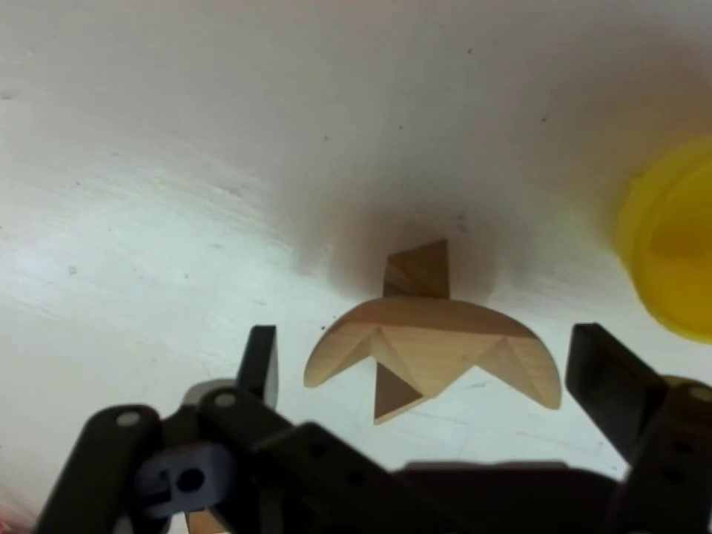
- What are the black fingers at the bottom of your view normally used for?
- They are normally used for gripping and holding objects.
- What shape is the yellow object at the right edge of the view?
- Round, like a circle
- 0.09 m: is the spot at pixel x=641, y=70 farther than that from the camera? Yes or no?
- yes
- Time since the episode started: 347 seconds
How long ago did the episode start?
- The episode started 347 seconds ago.
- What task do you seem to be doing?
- I seem to be positioning my gripper around a wooden piece to pick it up or place it.
